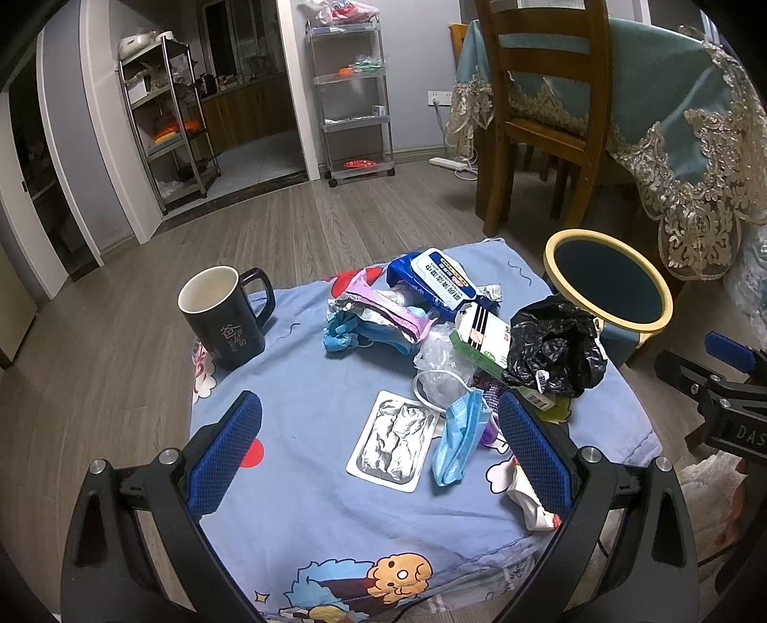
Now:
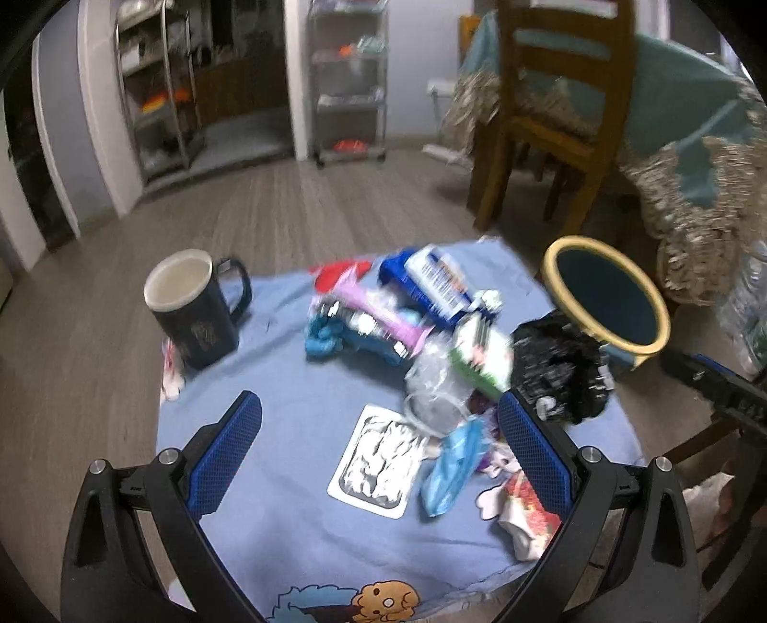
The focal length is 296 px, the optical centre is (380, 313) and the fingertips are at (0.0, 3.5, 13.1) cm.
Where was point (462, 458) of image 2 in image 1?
[465, 427]
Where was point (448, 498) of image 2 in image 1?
[456, 468]
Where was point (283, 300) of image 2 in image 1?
[303, 305]
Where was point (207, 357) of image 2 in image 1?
[237, 358]
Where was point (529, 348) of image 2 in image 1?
[528, 328]
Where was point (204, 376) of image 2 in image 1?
[233, 376]
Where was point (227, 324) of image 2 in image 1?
[254, 328]
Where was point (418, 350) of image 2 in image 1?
[423, 337]
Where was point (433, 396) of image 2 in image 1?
[437, 374]
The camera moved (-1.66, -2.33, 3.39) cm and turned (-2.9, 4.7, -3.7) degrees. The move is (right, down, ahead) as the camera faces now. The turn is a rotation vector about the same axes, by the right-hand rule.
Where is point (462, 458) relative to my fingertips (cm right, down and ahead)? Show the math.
In image 1: (465, 427)
Lens distortion: too large to triangulate
Depth ≈ 19.3 cm
Right of the camera ≈ 6.0 cm
Down from the camera ≈ 10.7 cm
From the fingertips = (right, down, depth) − fingertips = (6.0, 10.7, 19.3) − (0.0, 3.5, 13.1) = (6.0, 7.2, 6.2) cm
Between the fingers? no
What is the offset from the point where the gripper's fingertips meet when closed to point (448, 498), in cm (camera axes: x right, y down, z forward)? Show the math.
In image 1: (456, 468)
Lens distortion: too large to triangulate
Depth ≈ 18.8 cm
Right of the camera ≈ 5.2 cm
Down from the camera ≈ 14.0 cm
From the fingertips = (right, down, depth) − fingertips = (5.2, 14.0, 18.8) − (0.0, 3.5, 13.1) = (5.2, 10.5, 5.7) cm
Between the fingers? no
